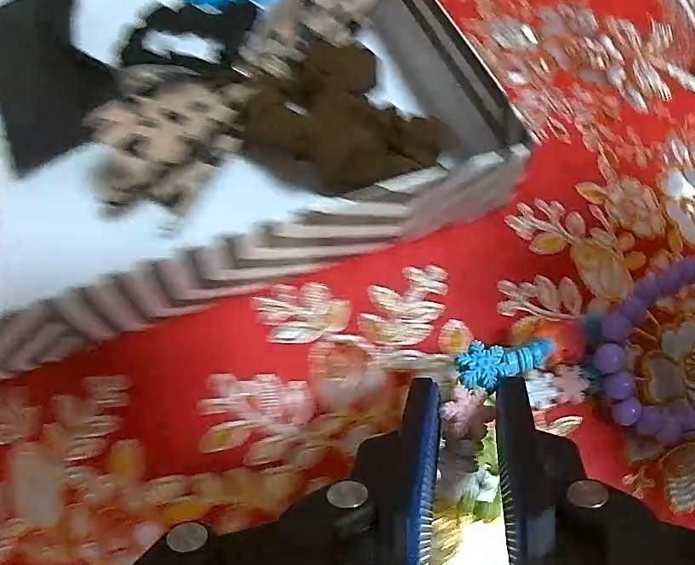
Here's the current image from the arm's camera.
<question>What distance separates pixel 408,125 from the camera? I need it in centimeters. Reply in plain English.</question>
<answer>Approximately 17.0 cm.</answer>
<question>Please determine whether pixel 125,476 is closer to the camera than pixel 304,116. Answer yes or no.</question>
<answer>Yes</answer>
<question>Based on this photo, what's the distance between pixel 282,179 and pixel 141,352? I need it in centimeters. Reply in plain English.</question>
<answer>I'd say 7.5 cm.</answer>
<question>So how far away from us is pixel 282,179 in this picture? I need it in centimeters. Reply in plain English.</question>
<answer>Maybe 17.9 cm.</answer>
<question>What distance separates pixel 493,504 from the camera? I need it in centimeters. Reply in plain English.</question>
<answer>13.1 cm or so.</answer>
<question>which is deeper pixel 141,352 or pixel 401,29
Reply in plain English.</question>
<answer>Pixel 401,29, it's more distant.</answer>
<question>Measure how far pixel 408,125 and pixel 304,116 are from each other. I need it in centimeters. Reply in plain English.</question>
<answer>I'd say 3.5 cm.</answer>
